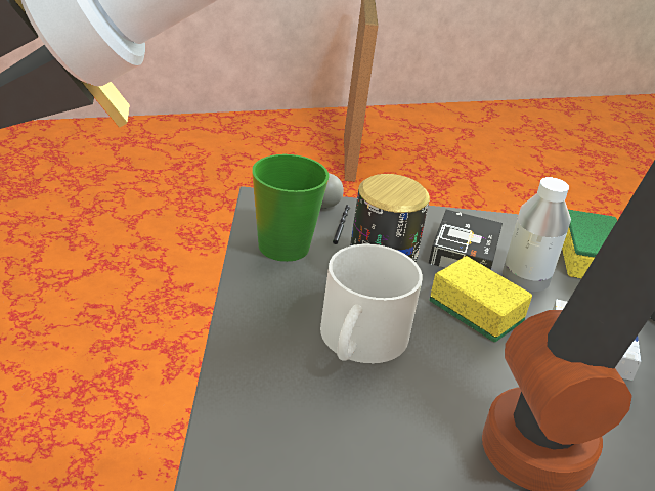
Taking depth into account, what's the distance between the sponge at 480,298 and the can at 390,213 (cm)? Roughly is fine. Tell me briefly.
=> The distance from the sponge at 480,298 to the can at 390,213 is 13 centimeters.
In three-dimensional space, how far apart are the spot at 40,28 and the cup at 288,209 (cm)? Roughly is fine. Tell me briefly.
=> From the spot at 40,28 to the cup at 288,209 it is 47 centimeters.
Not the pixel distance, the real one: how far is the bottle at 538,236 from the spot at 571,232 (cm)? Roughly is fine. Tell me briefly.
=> The distance separating the bottle at 538,236 and the spot at 571,232 is roughly 10 centimeters.
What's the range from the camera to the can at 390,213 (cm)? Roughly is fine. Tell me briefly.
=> Relative to the camera, the can at 390,213 sits at a depth of 78 centimeters.
